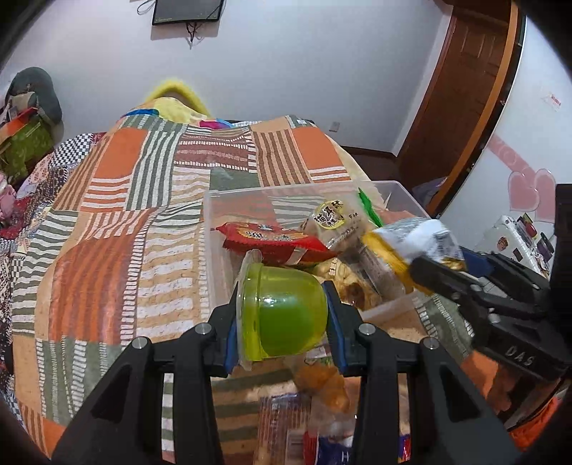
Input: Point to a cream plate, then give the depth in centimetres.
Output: This photo doesn't show any cream plate.
